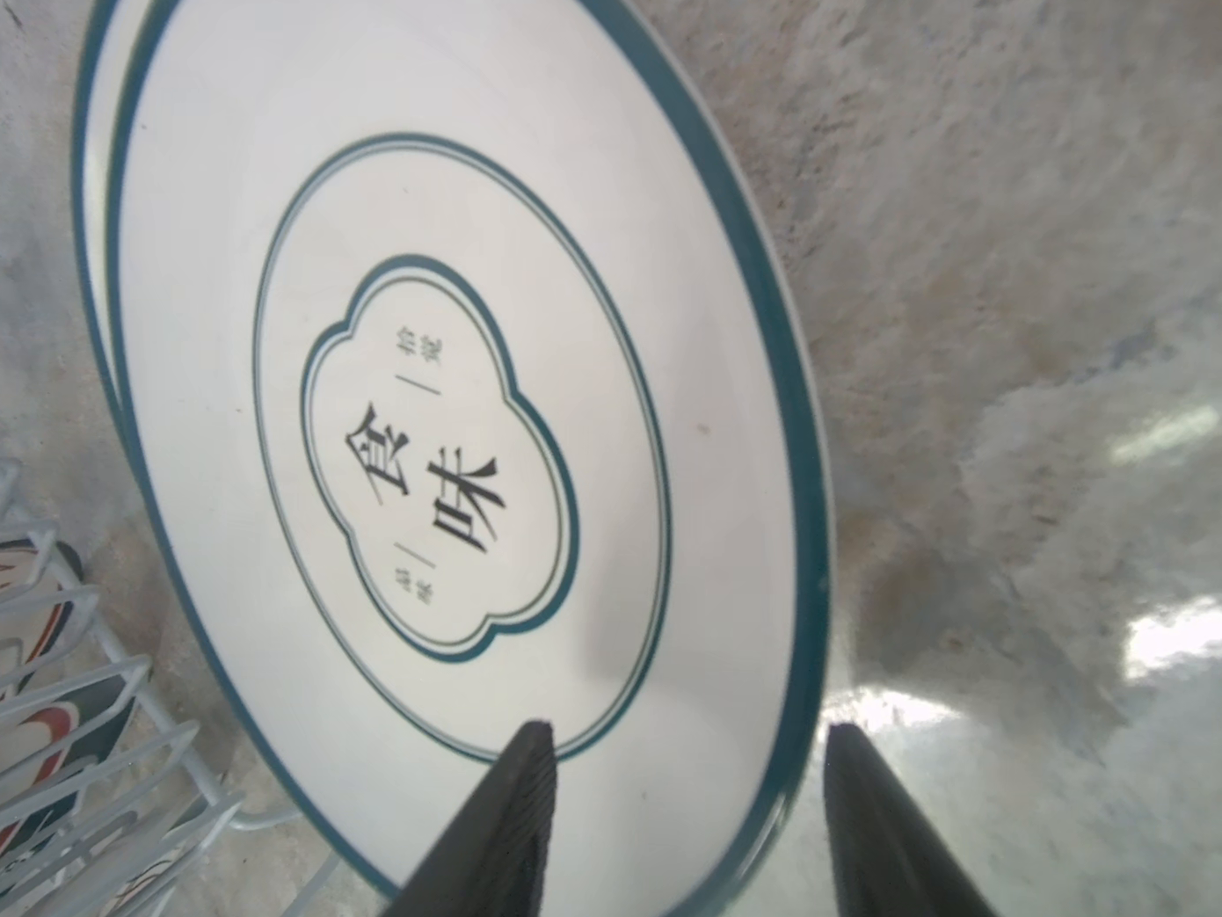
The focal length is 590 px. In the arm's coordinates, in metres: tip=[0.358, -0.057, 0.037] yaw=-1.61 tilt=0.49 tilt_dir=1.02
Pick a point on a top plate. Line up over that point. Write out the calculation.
Top plate: pixel (448, 346)
Where the gripper would land: (714, 700)
Gap right in the image: about -0.053 m
Gap up in the image: about 0.057 m
Image right, in the arm's axes = (cos(yaw), sin(yaw)) = (cos(-1.61), sin(-1.61)) = (-0.039, -0.999)
Image up, in the arm's axes = (-sin(yaw), cos(yaw)) = (0.999, -0.039)
Move = gap right * image right + gap up * image up = -0.053 * (-0.039, -0.999) + 0.057 * (0.999, -0.039) = (0.059, 0.051) m
Goal = tip + move = (0.358, -0.057) + (0.059, 0.051) = (0.417, -0.006) m
Length of the move = sqrt(0.059^2 + 0.051^2) = 0.078 m
Already lined up (within 0.02 m)? 0.078 >= 0.02, so no
